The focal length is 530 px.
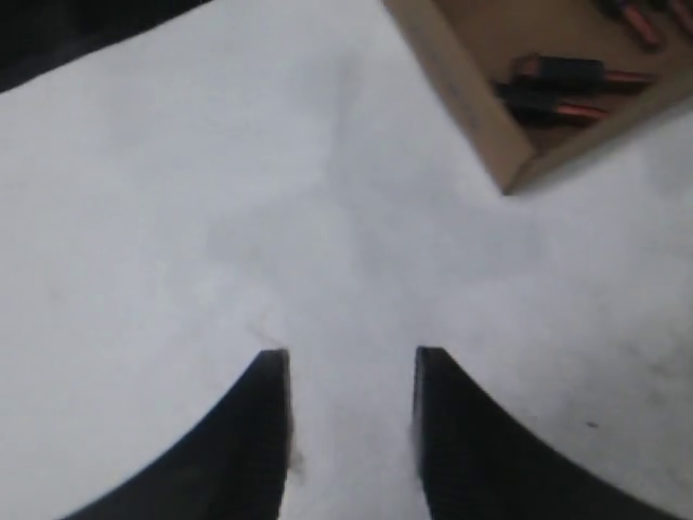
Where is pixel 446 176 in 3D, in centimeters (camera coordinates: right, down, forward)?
(6.0, -3.6, 29.6)

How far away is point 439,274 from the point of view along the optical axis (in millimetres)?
283

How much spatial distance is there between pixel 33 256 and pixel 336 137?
183 millimetres

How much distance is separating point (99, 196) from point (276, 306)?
0.122 metres

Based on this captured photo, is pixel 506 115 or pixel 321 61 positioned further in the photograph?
pixel 321 61

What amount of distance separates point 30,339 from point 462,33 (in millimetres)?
298

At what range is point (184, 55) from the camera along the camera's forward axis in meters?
0.326

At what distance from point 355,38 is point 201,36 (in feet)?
0.311

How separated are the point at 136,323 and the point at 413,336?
0.147 m

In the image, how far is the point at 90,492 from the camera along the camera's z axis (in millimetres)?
265

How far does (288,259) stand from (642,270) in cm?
18.5

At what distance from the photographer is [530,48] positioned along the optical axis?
0.310 meters

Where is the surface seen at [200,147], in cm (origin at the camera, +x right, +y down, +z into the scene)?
(-8.0, -5.4, 31.0)

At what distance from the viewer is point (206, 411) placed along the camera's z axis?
0.895ft

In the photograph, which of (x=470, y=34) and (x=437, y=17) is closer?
(x=437, y=17)

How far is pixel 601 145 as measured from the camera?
0.966 feet

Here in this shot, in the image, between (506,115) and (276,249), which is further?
(276,249)

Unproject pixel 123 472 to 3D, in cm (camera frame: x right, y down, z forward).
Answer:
(-10.7, 11.6, 26.7)

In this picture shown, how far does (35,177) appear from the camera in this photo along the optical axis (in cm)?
31.1

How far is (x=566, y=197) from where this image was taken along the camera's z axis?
0.947 ft

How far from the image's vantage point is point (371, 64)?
315 millimetres
